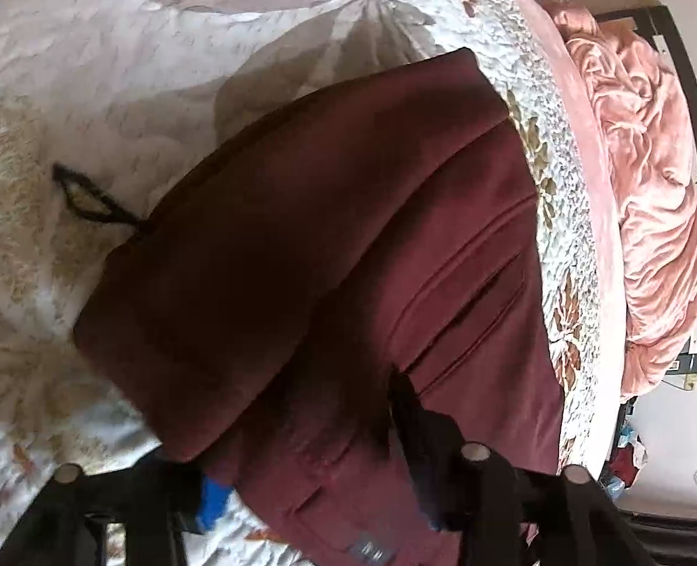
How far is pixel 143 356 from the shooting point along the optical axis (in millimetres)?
75

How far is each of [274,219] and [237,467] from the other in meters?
0.068

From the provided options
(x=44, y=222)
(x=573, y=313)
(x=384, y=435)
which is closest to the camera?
(x=44, y=222)

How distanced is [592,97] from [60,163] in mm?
1205

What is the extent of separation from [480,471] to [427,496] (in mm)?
13

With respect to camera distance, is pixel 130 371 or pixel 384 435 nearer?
pixel 130 371

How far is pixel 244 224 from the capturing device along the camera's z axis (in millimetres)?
92

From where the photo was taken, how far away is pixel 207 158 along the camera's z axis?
103mm

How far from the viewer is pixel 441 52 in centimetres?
18.8

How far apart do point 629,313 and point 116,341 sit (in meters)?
1.557

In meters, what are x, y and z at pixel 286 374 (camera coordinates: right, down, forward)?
(-0.017, 0.025, 0.094)

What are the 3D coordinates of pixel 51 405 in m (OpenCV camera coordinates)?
(-0.080, 0.032, 0.069)

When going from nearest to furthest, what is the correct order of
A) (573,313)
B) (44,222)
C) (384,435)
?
1. (44,222)
2. (384,435)
3. (573,313)

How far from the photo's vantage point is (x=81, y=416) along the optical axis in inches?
2.94

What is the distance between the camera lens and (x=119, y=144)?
8.4cm

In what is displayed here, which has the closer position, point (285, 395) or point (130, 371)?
point (130, 371)

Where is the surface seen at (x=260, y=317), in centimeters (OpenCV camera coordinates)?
(-2.2, 0.9, 8.9)

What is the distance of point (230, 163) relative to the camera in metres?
0.096

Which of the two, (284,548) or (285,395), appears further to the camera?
(284,548)

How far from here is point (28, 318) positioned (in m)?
0.067

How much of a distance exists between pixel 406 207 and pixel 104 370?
10.7cm

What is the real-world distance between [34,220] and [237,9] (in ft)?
0.329

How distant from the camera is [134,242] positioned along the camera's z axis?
87 millimetres
